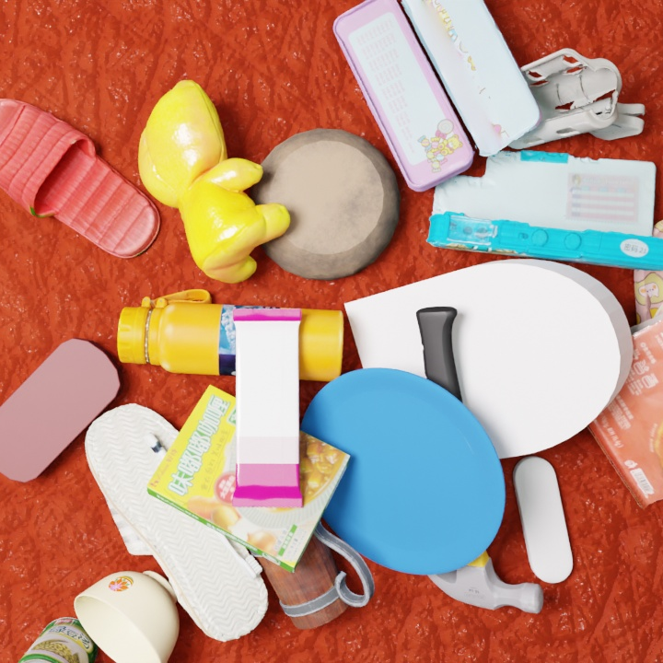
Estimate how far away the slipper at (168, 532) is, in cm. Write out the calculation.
Edges: (108, 410), (244, 634)
Actual span across the view ≈ 27.8 cm
Span in pixels = √((244 − 108)² + (634 − 410)²) = 262 px
Focal length ≈ 840 px
Distance from the camera = focal length × actual span ÷ span in pixels = 840 × 27.8 ÷ 262 = 89.1 cm
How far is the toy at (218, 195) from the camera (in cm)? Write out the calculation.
Edges: (152, 110), (255, 268)
Actual span across the view ≈ 19.3 cm
Span in pixels = √((255 − 152)² + (268 − 110)²) = 189 px
Distance from the camera = focal length × actual span ÷ span in pixels = 840 × 19.3 ÷ 189 = 85.8 cm
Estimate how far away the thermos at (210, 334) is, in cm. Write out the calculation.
Edges: (118, 327), (343, 340)
Actual span across the view ≈ 24.0 cm
Span in pixels = √((343 − 118)² + (340 − 327)²) = 225 px
Distance from the camera = focal length × actual span ÷ span in pixels = 840 × 24.0 ÷ 225 = 89.6 cm
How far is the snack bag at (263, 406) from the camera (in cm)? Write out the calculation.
Edges: (268, 308), (267, 507)
Actual span across the view ≈ 19.7 cm
Span in pixels = √((268 − 267)² + (507 − 308)²) = 199 px
Distance from the camera = focal length × actual span ÷ span in pixels = 840 × 19.7 ÷ 199 = 83.2 cm
